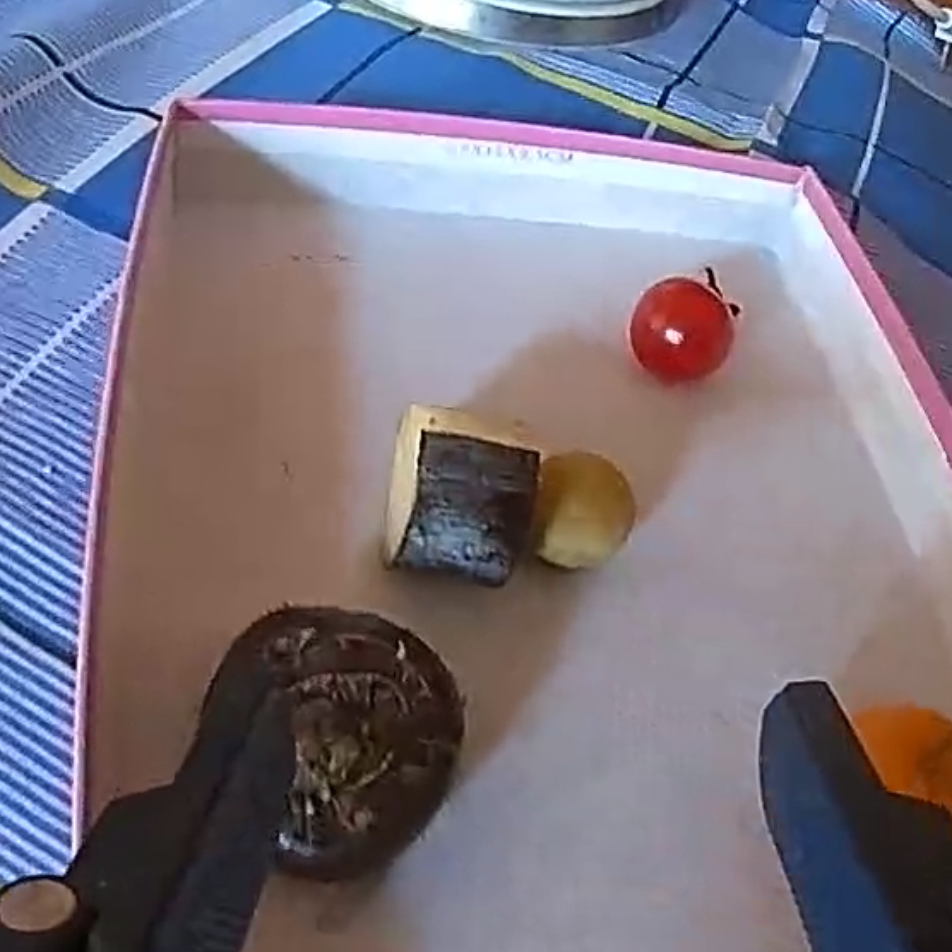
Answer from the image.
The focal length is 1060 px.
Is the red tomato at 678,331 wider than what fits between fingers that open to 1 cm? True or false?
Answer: true
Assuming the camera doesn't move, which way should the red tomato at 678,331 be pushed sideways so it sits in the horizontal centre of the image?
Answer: left
